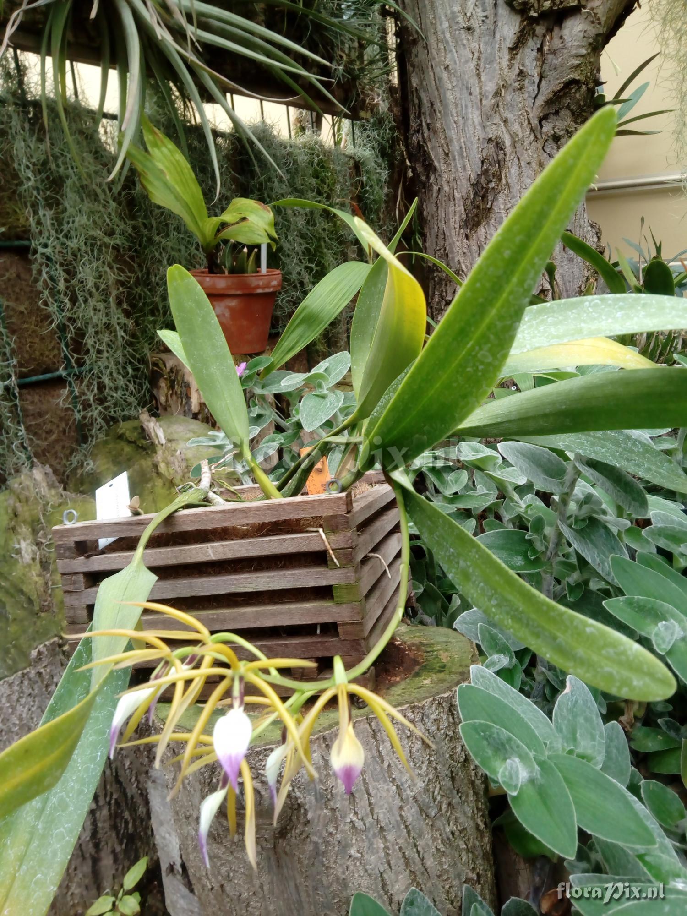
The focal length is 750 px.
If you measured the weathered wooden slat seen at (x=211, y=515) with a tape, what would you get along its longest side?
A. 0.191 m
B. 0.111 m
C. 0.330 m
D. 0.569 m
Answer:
A
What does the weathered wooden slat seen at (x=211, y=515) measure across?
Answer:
0.012 m
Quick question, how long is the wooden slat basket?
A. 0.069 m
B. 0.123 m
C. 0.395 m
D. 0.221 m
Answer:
D
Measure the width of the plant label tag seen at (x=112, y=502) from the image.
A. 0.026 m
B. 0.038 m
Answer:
A
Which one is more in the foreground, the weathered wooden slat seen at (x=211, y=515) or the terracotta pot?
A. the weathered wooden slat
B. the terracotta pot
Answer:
A
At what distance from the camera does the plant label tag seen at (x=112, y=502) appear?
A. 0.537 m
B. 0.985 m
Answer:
A
